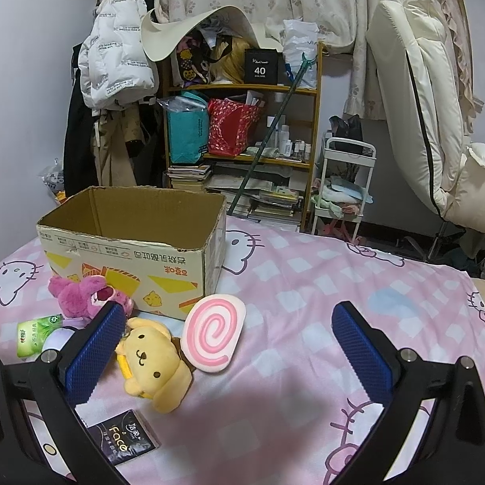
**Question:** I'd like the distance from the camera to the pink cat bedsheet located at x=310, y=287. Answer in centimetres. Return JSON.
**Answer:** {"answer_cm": 34.2}

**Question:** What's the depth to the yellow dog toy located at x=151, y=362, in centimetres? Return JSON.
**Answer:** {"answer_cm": 20.5}

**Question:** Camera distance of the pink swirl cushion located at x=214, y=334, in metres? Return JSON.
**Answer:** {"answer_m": 0.214}

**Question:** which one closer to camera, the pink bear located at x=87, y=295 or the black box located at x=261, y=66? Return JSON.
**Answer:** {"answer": "pink bear"}

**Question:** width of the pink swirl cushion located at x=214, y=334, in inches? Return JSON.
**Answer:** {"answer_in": 2.1}

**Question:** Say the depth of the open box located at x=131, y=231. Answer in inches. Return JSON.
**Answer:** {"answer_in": 15.9}

